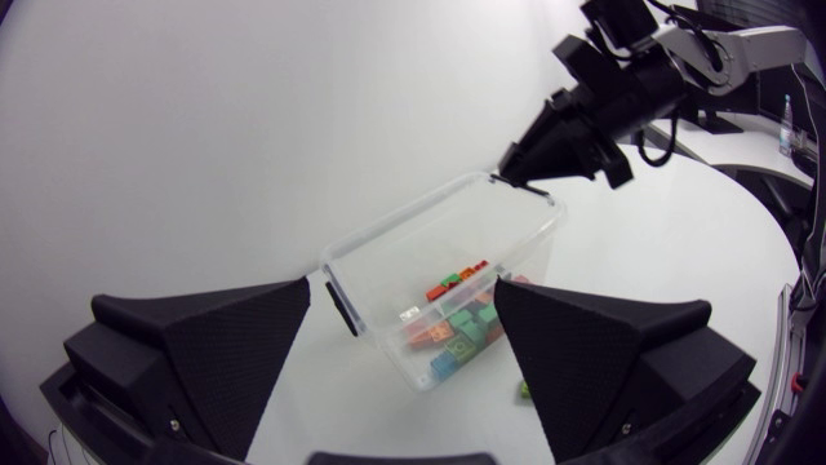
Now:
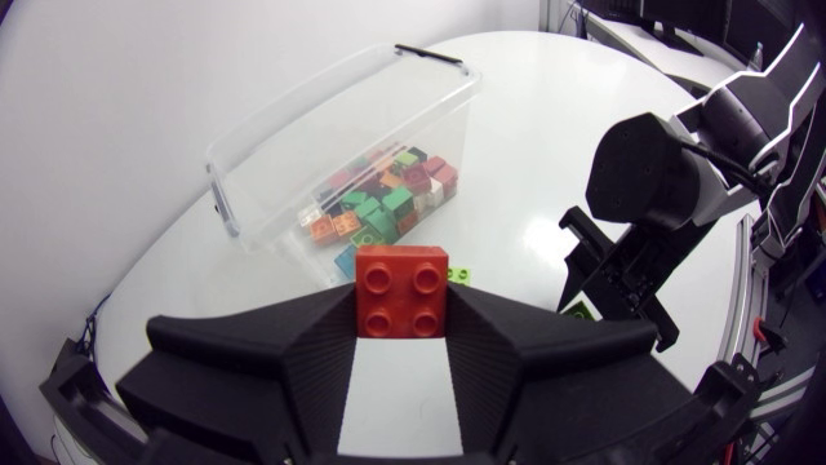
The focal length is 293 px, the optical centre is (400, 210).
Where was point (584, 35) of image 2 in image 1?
[640, 141]
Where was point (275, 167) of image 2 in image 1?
[377, 274]
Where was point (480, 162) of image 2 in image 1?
[555, 279]
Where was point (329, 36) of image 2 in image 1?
[419, 154]
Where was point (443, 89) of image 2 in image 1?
[533, 221]
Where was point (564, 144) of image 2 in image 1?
[627, 258]
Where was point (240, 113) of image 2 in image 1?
[334, 215]
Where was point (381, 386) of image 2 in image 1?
out of view
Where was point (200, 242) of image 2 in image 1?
hidden
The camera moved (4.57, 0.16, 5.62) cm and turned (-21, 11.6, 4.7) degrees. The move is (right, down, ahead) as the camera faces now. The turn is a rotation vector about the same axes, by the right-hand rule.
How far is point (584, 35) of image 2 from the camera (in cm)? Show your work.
Match in image 1: (640, 141)
Lens distortion: too large to triangulate
Depth by eye ~ 104.0 cm
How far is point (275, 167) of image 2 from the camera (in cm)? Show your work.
Match in image 1: (377, 274)
Lens distortion: too large to triangulate
Depth by eye ~ 35.2 cm
